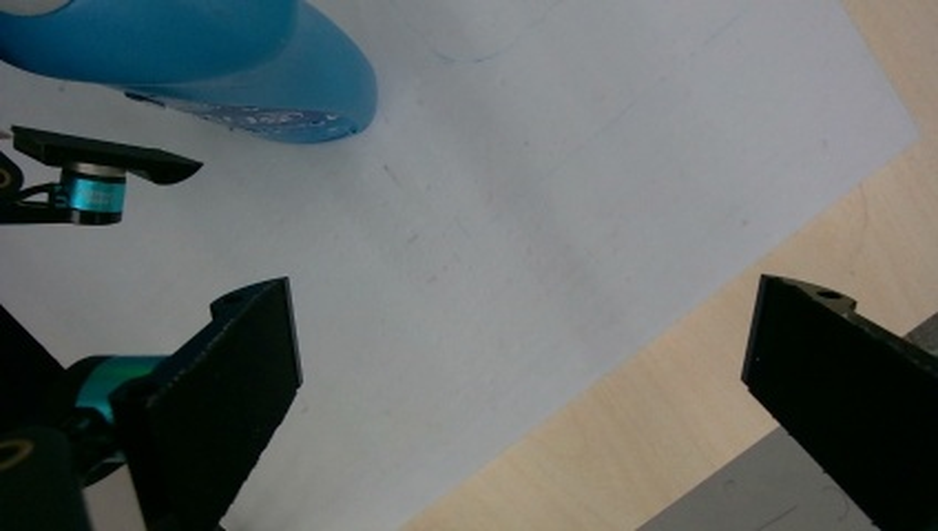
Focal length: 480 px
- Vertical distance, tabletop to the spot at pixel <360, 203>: 0.0 centimeters
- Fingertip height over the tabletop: 18.3 centimeters
